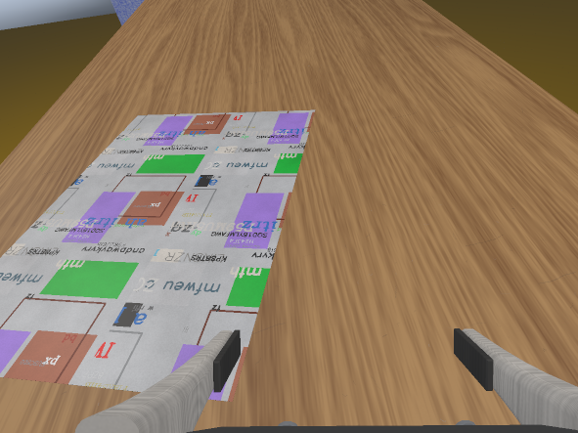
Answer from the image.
**Question:** Estimate the distance from the camera to point (x=465, y=51). Use cm. Digits only.
**Answer:** 44.4

**Question:** Measure how far point (x=253, y=266) and point (x=63, y=176) are from each other. Use cm. Digits only.
**Answer:** 23.7

**Question:** How far is point (x=74, y=300) from where the picture was taken in cm? Digits only.
**Answer:** 24.8

**Question:** How much distance separates the camera from point (x=391, y=156) in cm? Digits only.
**Answer:** 30.7

